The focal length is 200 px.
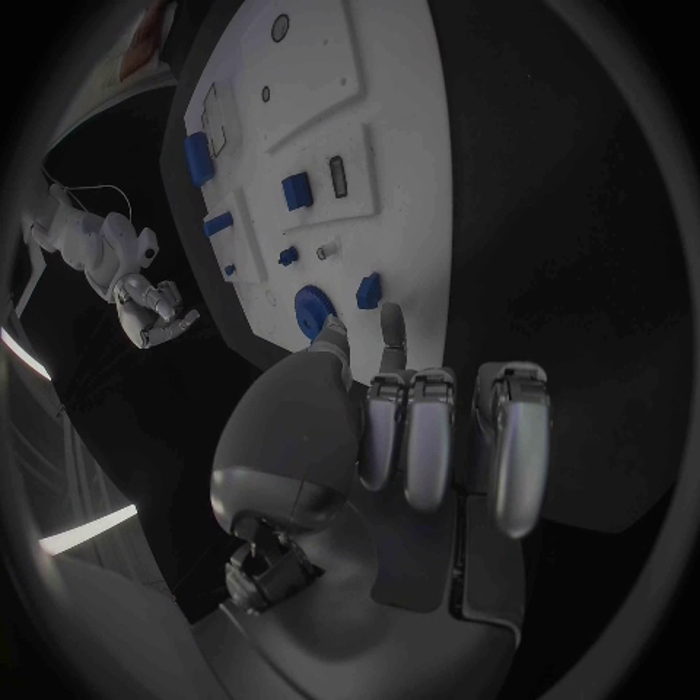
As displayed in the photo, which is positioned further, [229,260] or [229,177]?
[229,260]

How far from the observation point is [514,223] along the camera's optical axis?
0.085 metres

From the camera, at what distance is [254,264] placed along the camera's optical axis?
23.3cm

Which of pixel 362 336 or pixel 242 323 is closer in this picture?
pixel 362 336

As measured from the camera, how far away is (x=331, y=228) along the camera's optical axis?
0.157 m

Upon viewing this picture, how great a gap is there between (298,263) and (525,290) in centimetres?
20.8

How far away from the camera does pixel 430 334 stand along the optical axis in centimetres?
15.5

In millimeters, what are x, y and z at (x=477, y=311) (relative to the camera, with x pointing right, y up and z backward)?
(89, 23, -126)

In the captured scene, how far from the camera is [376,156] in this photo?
0.345ft

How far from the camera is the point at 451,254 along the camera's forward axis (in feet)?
0.377

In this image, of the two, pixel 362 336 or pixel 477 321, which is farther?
pixel 362 336

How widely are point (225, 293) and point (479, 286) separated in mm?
495

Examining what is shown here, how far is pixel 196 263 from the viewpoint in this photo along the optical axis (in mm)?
463

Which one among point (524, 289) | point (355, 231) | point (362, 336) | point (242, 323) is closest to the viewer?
point (524, 289)

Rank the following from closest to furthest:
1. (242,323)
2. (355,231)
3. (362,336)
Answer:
(355,231)
(362,336)
(242,323)

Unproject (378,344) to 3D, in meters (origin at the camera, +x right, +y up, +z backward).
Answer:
(0.024, 0.005, -0.196)

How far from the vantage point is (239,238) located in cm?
22.2

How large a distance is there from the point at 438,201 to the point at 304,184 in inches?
3.90

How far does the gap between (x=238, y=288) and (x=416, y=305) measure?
33.1cm

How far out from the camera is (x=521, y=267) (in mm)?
94

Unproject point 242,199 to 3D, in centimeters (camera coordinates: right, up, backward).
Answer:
(-13.6, 14.9, -19.4)

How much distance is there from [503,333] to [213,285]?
59.2 centimetres

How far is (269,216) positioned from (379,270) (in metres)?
0.139
